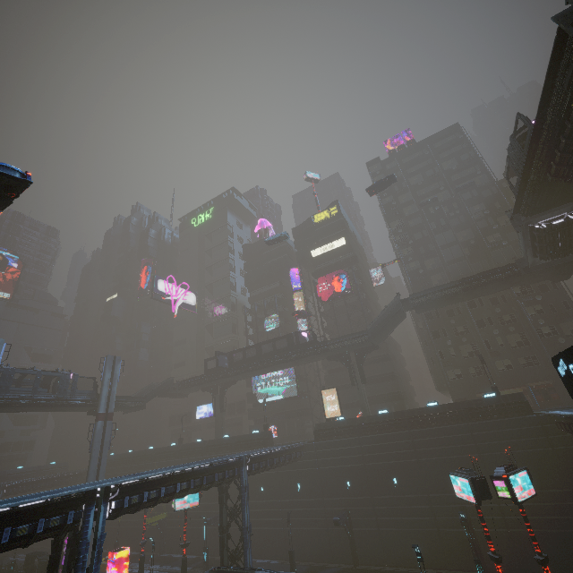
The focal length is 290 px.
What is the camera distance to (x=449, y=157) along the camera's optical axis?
53.5m

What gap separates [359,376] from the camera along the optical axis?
40594 mm

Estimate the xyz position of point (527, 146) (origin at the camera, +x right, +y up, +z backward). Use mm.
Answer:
(18936, 10996, -22484)

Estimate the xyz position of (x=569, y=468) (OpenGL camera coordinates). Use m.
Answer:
(25.36, -16.31, -25.64)

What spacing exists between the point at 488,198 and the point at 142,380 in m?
89.1

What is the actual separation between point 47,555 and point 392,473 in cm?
4354

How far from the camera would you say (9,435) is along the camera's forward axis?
259 ft

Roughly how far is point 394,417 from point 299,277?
3861 cm

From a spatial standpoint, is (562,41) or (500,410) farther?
(500,410)

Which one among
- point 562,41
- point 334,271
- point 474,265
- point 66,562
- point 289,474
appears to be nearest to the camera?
point 562,41

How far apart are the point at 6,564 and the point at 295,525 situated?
173 feet

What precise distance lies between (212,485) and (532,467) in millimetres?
29305

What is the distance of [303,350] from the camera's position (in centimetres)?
4272

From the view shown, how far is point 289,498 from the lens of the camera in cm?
3656

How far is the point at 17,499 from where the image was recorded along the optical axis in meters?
15.4

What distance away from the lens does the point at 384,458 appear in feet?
107

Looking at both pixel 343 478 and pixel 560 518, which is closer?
pixel 560 518

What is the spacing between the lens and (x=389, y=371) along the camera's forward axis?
4600cm

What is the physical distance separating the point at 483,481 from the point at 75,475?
70396mm

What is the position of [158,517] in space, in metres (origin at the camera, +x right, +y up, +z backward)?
(-19.39, -34.94, -43.25)

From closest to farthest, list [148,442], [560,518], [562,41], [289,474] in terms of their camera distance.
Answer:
[562,41] < [560,518] < [289,474] < [148,442]

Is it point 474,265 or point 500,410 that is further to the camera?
point 474,265

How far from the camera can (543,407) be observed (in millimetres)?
35906
